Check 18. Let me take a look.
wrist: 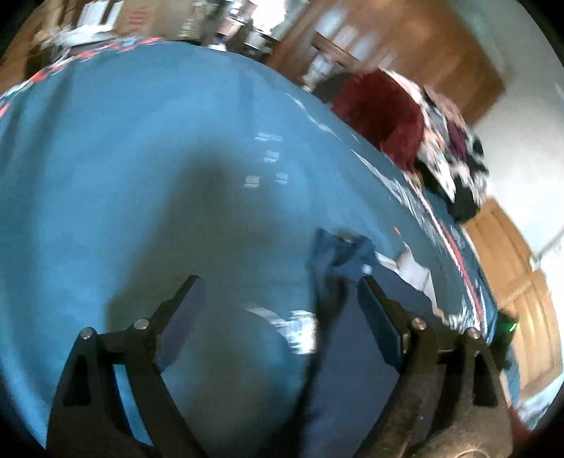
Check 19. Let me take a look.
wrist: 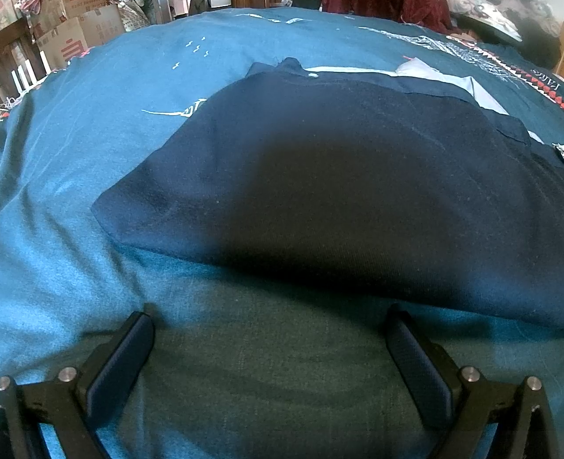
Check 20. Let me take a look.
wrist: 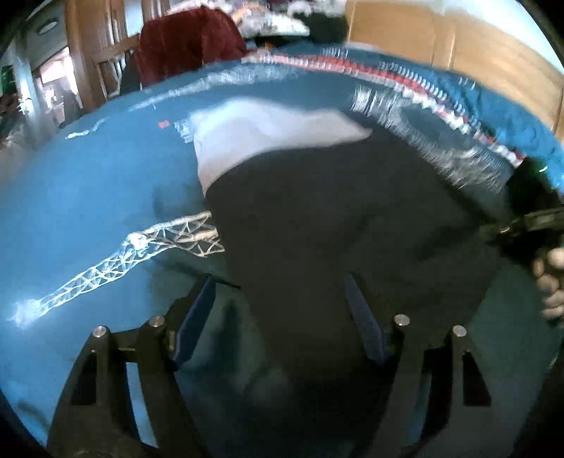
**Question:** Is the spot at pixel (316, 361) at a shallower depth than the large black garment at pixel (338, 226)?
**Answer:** yes

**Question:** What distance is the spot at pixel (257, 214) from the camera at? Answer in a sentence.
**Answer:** It's roughly 0.175 m from the lens.

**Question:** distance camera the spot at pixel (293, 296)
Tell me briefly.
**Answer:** Maybe 0.130 m.

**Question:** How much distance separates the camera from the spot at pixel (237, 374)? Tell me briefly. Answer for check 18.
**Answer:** Maybe 0.104 m.

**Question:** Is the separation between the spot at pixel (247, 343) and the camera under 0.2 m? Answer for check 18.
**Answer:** yes

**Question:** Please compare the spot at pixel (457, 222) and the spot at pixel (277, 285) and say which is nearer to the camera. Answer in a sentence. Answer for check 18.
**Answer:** The spot at pixel (277, 285) sits closer.

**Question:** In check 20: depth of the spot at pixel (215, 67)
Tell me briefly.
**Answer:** Approximately 0.773 m.

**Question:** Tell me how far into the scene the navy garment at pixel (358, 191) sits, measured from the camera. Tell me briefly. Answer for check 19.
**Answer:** 0.128 m.

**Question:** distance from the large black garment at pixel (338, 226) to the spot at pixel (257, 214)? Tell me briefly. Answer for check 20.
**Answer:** Roughly 0.065 m in a straight line.

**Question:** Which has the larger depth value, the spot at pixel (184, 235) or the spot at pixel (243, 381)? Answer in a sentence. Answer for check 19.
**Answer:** I'd go with the spot at pixel (184, 235).

